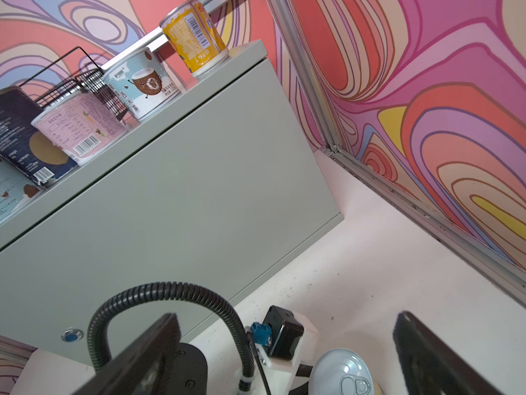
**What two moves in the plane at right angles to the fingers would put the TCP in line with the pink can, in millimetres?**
It needs 246 mm left and 31 mm up.

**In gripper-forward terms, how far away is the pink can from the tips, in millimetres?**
That'd be 224 mm.

